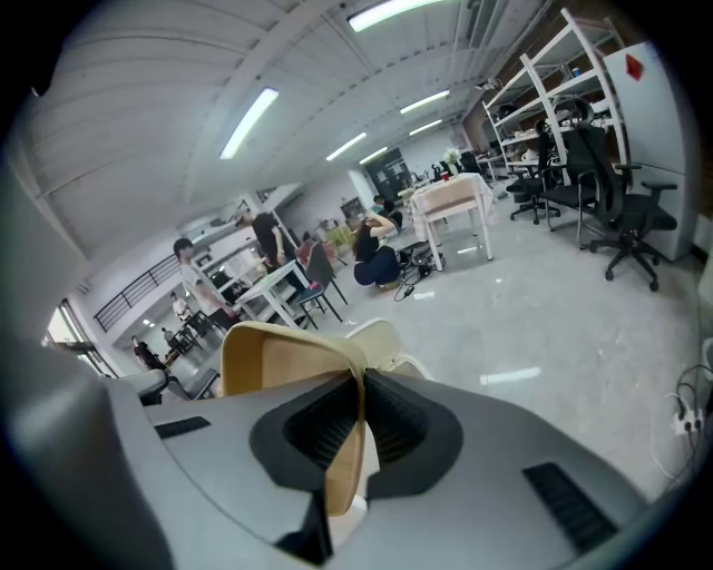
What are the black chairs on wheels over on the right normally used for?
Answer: Sitting at a desk
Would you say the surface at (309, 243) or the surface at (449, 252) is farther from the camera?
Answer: The surface at (309, 243)
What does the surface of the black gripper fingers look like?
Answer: The black fingers have a ridged, textured surface.
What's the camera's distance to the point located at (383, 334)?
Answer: 51 centimetres
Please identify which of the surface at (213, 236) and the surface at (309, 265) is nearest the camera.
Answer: The surface at (309, 265)
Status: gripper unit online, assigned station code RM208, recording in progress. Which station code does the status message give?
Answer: The station code given is RM208.
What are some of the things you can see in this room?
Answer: There are people, tables, office chairs, white shelves, ceiling lights and a gripper holding something cream-coloured.
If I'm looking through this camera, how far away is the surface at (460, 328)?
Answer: 97 centimetres
